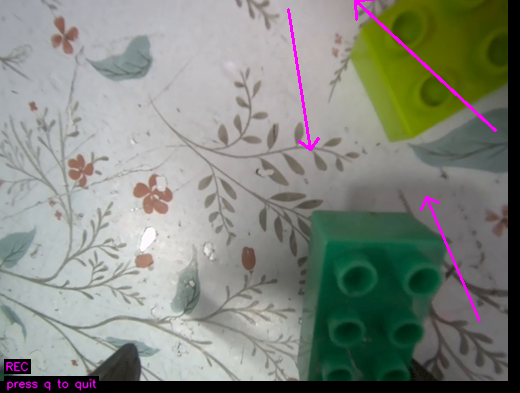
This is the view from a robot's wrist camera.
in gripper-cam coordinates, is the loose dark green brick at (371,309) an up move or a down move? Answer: Up
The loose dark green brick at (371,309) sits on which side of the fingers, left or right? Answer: Right
